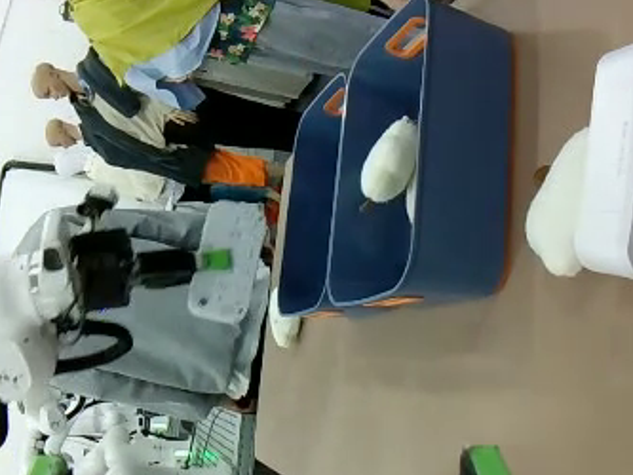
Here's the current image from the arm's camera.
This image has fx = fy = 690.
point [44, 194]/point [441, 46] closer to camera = point [441, 46]
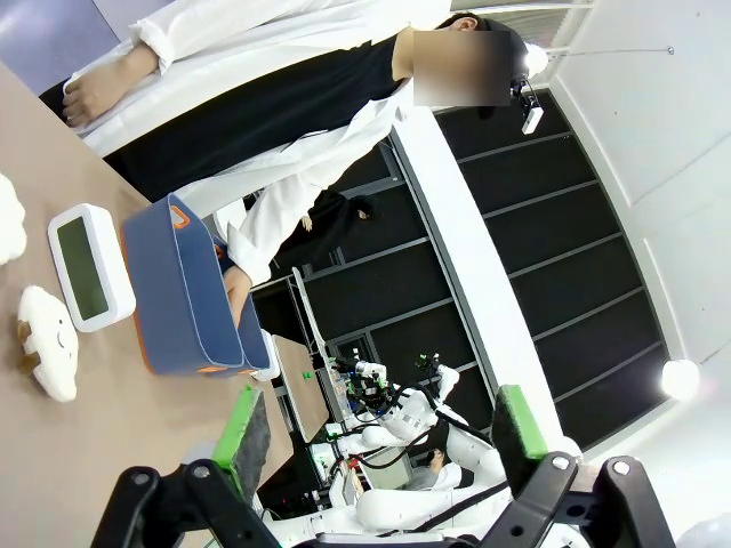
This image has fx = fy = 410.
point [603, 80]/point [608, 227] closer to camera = point [603, 80]
